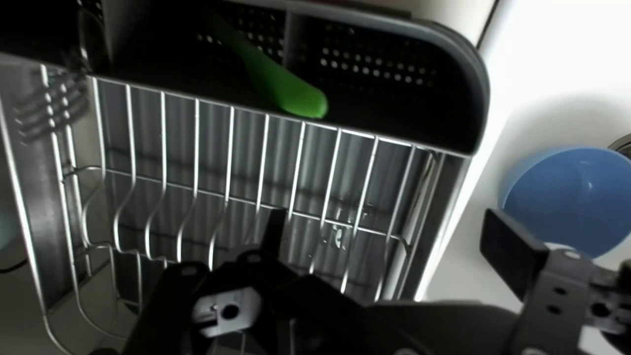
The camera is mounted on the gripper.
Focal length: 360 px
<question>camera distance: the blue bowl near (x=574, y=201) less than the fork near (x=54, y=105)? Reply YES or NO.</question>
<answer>NO</answer>
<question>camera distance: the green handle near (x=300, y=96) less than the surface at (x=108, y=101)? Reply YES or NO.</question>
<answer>YES</answer>
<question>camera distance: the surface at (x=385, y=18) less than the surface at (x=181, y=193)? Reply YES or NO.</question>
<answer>YES</answer>
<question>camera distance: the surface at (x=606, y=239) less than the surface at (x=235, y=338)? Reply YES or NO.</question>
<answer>NO</answer>
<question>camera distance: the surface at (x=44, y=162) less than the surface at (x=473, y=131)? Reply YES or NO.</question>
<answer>NO</answer>
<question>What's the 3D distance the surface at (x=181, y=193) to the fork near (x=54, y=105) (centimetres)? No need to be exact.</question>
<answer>13</answer>
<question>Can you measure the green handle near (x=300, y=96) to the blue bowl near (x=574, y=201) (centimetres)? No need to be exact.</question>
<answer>52</answer>
